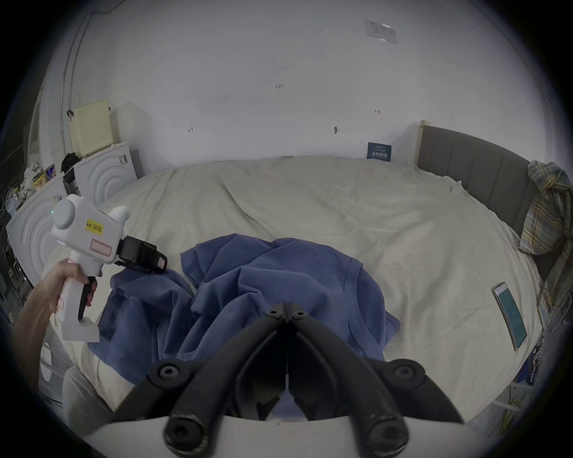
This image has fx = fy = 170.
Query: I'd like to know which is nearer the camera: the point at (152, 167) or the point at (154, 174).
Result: the point at (154, 174)
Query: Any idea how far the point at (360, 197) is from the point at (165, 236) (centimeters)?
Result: 51.8 cm
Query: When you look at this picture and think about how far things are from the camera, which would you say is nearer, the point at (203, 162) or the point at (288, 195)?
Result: the point at (288, 195)
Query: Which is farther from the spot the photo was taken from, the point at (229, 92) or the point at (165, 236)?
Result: the point at (229, 92)
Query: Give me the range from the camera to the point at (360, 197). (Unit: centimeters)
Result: 44.8 cm
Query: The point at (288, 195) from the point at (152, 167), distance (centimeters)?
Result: 140.5 cm
